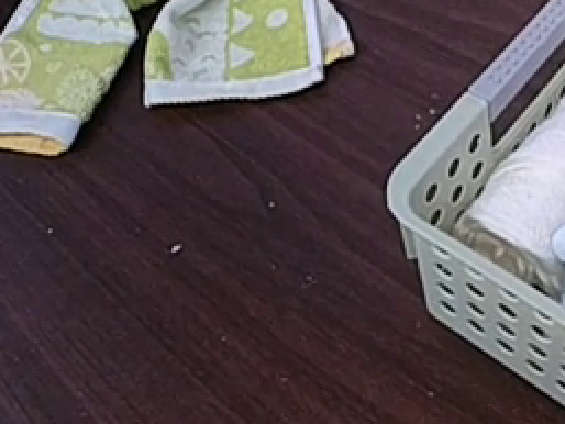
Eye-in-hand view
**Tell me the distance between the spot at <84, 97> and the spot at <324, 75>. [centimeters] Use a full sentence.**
distance from the spot at <84, 97> to the spot at <324, 75> is roughly 14.8 centimeters

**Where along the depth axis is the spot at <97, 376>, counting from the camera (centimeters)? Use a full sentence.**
The camera is separated from the spot at <97, 376> by 34.0 centimeters.

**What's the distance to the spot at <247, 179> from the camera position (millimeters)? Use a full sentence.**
Measured from the camera, the spot at <247, 179> is 394 millimeters away.

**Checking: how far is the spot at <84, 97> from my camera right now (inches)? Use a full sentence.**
The distance between the lens and the spot at <84, 97> is 17.6 inches.

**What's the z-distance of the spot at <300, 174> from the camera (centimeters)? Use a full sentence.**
From the lens, the spot at <300, 174> is about 38.9 centimeters away.

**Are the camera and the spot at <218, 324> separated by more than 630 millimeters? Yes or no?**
no

